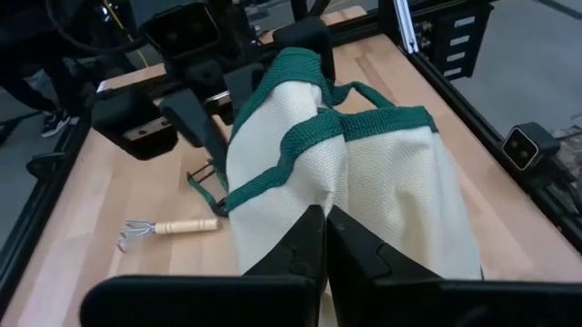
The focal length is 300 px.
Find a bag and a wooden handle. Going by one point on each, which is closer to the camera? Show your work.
Bag: pixel (365, 162), depth ~ 12.9 cm
Wooden handle: pixel (176, 227), depth ~ 42.5 cm
Comparison: 12.9 < 42.5
Closer: bag
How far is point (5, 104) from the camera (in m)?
2.92
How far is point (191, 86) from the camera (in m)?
0.22
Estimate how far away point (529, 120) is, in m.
1.47
